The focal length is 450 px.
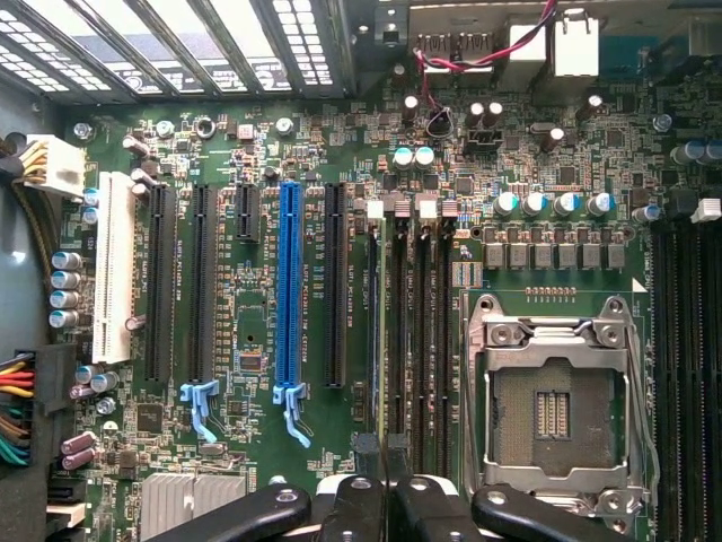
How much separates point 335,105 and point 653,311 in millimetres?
172

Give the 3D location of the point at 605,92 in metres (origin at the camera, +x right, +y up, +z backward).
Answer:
(0.112, 0.084, -0.201)

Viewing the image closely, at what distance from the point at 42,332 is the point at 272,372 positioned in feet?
0.373

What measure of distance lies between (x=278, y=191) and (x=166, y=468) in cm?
14.0

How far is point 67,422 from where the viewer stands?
20.5cm

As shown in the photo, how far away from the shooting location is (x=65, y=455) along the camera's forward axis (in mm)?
199

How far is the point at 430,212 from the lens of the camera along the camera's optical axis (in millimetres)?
185

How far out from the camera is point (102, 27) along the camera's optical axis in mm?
157

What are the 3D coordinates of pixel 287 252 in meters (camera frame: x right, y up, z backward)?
(-0.033, 0.011, -0.199)

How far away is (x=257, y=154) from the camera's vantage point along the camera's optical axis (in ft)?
0.693

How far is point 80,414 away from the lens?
0.210 m

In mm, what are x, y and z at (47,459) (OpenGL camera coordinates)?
(-136, -80, -192)

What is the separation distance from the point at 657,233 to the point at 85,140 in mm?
273

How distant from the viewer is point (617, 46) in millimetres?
191

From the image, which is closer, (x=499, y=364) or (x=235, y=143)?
(x=499, y=364)

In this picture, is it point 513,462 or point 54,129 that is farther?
point 54,129

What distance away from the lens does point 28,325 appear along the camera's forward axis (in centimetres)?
20.5

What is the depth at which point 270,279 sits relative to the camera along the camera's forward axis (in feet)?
0.682

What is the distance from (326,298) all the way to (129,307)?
0.094 meters

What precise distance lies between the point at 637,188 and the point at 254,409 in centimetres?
20.1
